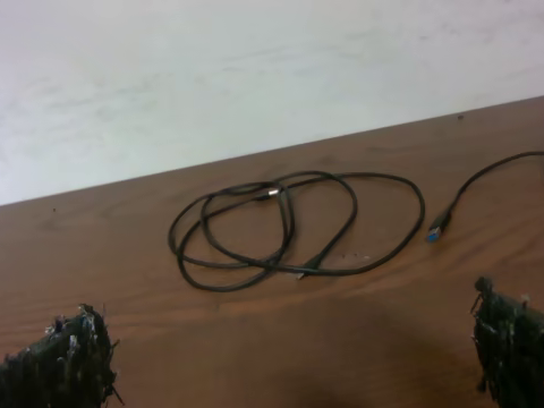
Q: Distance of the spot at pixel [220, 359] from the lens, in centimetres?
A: 29.0
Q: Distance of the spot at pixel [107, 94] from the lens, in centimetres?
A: 56.3
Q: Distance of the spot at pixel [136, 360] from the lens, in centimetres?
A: 30.5
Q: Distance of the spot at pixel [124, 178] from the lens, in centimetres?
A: 63.6
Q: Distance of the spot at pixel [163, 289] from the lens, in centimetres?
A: 37.4
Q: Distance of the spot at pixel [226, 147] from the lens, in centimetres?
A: 61.7
